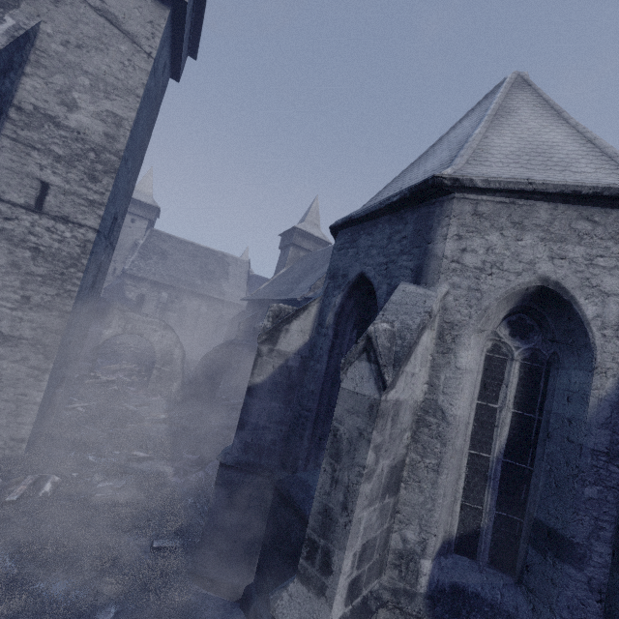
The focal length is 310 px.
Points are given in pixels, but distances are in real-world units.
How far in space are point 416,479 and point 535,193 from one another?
3913mm

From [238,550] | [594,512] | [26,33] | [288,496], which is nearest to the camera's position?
[594,512]

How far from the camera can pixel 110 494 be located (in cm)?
764

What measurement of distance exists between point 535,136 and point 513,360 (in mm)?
3841

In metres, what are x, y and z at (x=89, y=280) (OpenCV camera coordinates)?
(-6.70, -0.87, 9.43)

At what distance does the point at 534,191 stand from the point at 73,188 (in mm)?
10428

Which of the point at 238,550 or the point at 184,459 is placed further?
the point at 184,459

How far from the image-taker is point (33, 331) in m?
8.12

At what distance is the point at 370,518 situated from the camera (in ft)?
11.1

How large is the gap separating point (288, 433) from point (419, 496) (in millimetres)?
2888

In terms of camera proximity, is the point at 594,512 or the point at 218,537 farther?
the point at 218,537

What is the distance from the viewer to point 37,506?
6438mm

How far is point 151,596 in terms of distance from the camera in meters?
5.02

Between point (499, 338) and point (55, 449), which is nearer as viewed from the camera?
point (499, 338)

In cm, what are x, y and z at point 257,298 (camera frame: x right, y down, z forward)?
(-415, -89, 2481)

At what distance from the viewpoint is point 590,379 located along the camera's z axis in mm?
3584

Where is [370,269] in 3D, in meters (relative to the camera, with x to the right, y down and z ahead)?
(1.06, -0.69, 5.33)

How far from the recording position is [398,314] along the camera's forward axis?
3.94 meters

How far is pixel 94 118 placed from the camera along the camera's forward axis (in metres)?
8.55

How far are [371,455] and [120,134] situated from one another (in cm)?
1048

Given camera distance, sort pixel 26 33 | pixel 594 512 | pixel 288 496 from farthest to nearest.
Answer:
pixel 26 33
pixel 288 496
pixel 594 512

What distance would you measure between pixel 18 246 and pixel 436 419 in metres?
10.4

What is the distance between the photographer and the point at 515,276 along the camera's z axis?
3902 millimetres
